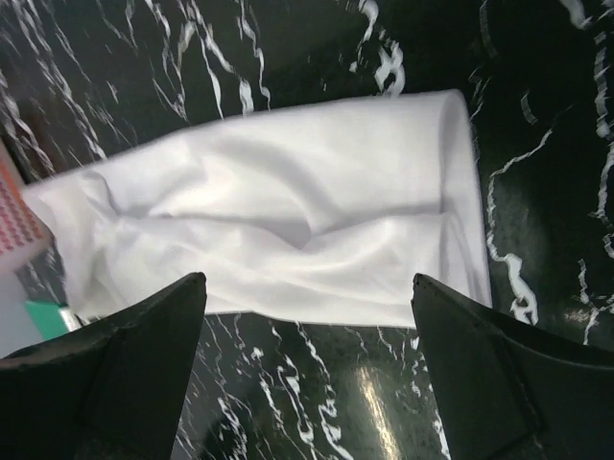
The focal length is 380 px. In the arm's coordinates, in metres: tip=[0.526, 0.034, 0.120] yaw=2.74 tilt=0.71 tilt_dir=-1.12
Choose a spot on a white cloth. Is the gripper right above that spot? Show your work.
White cloth: pixel (310, 211)
Going straight down, the gripper lands at: (398, 207)
Error right in the picture ≈ -0.060 m
Error up in the picture ≈ -0.013 m
Picture right, in the arm's axes = (cos(yaw), sin(yaw)) = (cos(2.74), sin(2.74)) = (-0.920, 0.391)
Picture up, in the arm's axes = (-sin(yaw), cos(yaw)) = (-0.391, -0.920)
Move = error right × picture right + error up × picture up = -0.060 × (-0.920, 0.391) + (-0.013) × (-0.391, -0.920) = (0.060, -0.012) m
Goal = tip + move = (0.526, 0.034) + (0.060, -0.012) = (0.586, 0.022) m
Distance to move = √(0.060² + (-0.012)²) = 0.061 m
Lined up (within 0.02 m)? 0.061 ≥ 0.02, so no
